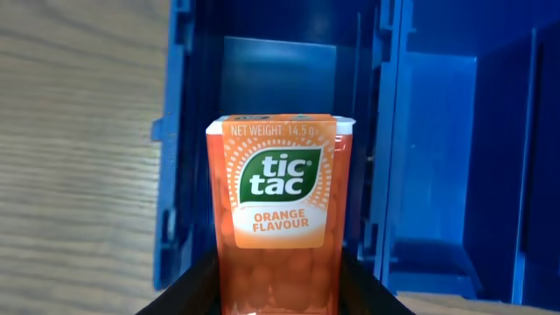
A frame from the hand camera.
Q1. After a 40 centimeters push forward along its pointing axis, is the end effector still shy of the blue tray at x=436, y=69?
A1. no

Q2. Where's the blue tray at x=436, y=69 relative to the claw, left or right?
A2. right

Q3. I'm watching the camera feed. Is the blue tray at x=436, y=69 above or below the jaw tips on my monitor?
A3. above

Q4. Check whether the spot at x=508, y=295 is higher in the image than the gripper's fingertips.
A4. no

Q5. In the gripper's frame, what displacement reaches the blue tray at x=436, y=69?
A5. 11.2 centimeters to the right, 4.0 centimeters up, 15.7 centimeters forward

